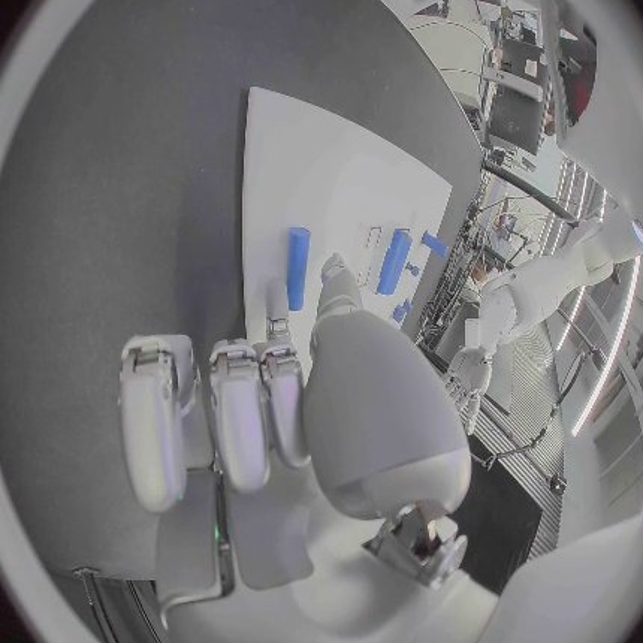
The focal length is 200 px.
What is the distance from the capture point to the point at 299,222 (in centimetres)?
13.2

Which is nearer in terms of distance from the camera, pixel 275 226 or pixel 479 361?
pixel 275 226

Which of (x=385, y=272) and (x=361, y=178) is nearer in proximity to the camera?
(x=361, y=178)

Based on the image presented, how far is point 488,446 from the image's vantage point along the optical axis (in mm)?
886

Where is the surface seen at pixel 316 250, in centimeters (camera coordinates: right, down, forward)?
(-0.4, -4.5, 15.5)

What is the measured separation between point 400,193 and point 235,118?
0.179 meters

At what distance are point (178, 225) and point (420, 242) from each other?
32.8 cm

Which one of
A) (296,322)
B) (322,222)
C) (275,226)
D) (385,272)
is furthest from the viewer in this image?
(385,272)

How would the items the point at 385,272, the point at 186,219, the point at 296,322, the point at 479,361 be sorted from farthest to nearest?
the point at 479,361 → the point at 385,272 → the point at 296,322 → the point at 186,219

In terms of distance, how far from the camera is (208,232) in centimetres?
9.9

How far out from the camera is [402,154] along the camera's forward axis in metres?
0.171

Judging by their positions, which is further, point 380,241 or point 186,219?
point 380,241

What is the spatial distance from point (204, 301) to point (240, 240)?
0.039 meters

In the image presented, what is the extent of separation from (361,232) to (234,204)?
0.119 meters

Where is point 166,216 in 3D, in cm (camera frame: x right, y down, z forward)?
(-7.8, -4.2, 7.9)

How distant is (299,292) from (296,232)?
0.036 metres

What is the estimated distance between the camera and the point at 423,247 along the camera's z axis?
0.322 m

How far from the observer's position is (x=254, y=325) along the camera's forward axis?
149mm

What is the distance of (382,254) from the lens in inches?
8.83

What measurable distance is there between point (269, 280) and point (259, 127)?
0.080m

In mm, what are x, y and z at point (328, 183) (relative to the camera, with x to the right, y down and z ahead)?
(4, -79, 132)

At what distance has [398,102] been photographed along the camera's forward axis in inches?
5.27

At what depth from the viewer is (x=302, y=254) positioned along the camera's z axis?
13.0 cm
